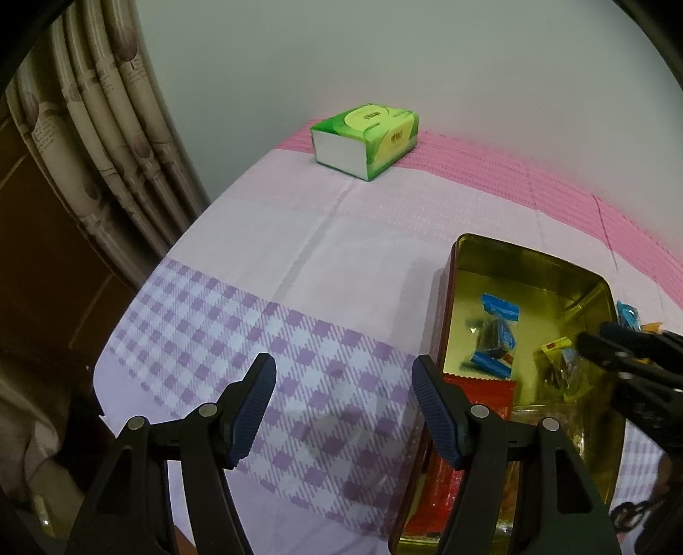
Give the pixel coordinates of the green tissue pack. Not visible? Then just say "n/a".
Answer:
367,139
Please tell me the depth of the blue-wrapped snack near 495,333 as seen from the camera. Spell it out. Not visible? Then just say "n/a".
Answer:
Nineteen centimetres
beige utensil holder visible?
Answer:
No
Please determine how far apart the point at 366,399 and the gold tin box near 525,256 are. Spell it out. Not visible? Then just say "n/a".
Answer:
Nineteen centimetres
Distance of the red packet near 478,393 relative to the point at 366,436? Spell it out. Not visible? Then just say "n/a".
Answer:
Nine centimetres
What's the distance from my viewpoint to the point at 177,389? Spell it out.
Answer:
Twenty centimetres
